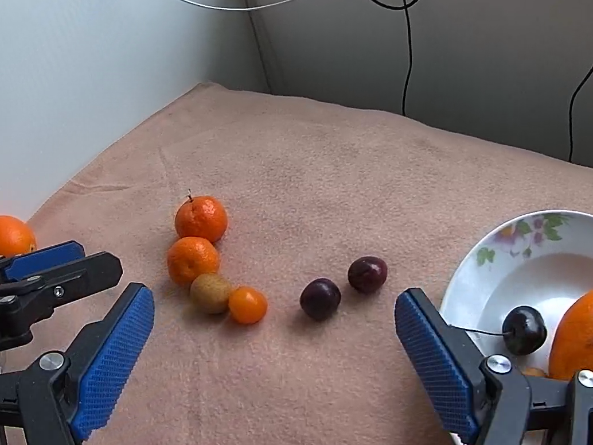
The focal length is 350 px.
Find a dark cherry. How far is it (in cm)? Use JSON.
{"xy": [524, 330], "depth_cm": 13.8}
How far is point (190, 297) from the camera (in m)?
0.219
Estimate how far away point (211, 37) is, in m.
0.492
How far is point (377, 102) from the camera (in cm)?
48.9
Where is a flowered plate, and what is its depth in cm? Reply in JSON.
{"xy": [550, 235], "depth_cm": 17.1}
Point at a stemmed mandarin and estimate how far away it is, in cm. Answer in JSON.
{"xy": [201, 218], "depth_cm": 25.5}
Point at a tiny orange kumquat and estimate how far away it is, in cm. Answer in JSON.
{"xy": [248, 304], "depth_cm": 20.3}
